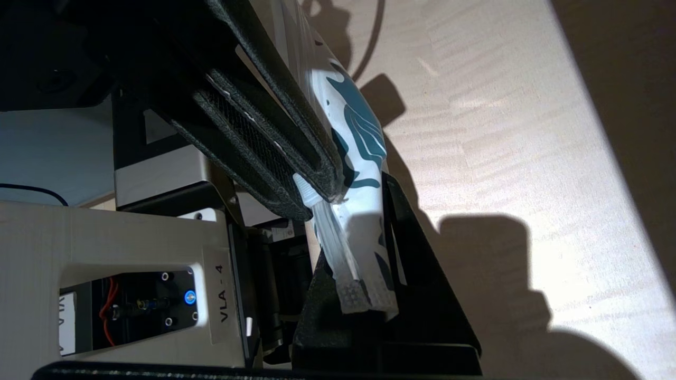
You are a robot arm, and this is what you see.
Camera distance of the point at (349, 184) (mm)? 97
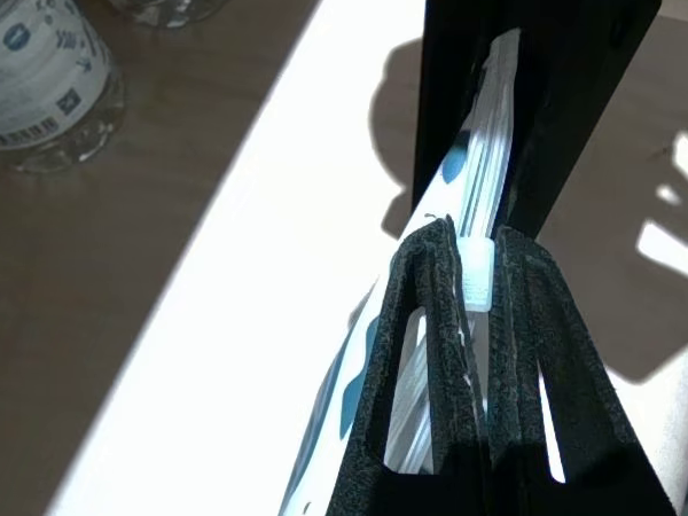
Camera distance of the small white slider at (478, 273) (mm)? 116
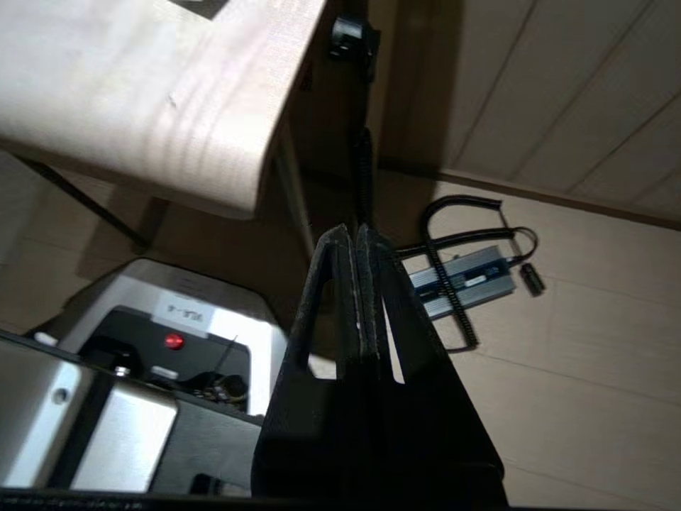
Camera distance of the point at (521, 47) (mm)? 690
